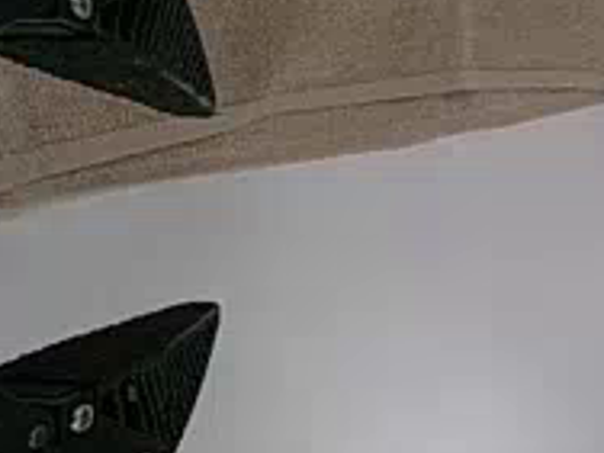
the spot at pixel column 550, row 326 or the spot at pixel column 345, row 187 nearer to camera The spot at pixel column 345, row 187 is closest.
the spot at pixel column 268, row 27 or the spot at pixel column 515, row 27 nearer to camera The spot at pixel column 268, row 27 is closest.
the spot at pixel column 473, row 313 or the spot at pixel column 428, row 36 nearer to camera The spot at pixel column 428, row 36 is closest.
